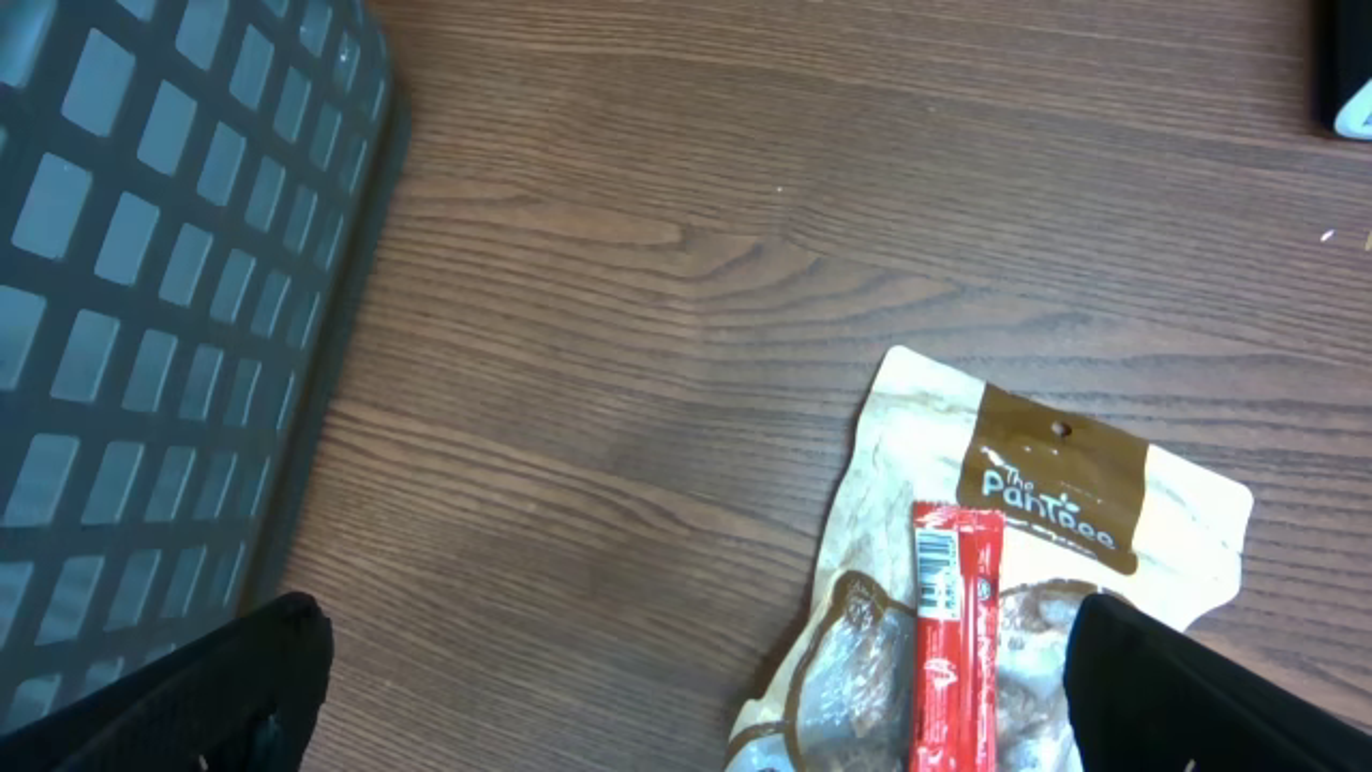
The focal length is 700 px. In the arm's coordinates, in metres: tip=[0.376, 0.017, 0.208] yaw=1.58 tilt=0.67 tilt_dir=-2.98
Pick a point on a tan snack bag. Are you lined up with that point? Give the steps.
Tan snack bag: at (1126, 522)
Where the gripper would land if it went straight down: (745, 567)
Offset right in the image ≈ 0.150 m
Offset up in the image ≈ 0.019 m
Image right, in the arm's axes = (cos(yaw), sin(yaw)) = (cos(1.58), sin(1.58)) = (-0.009, 1.000)
Image up, in the arm's axes = (-sin(yaw), cos(yaw)) = (-1.000, -0.009)
Move = offset right × image right + offset up × image up = 0.150 × (-0.009, 1.000) + 0.019 × (-1.000, -0.009) = (-0.020, 0.150) m
Goal = tip + move = (0.376, 0.017) + (-0.020, 0.150) = (0.356, 0.167) m
Length of the move = √((-0.020)² + 0.150²) = 0.151 m
Lined up (within 0.02 m)? 0.151 ≥ 0.02, so no
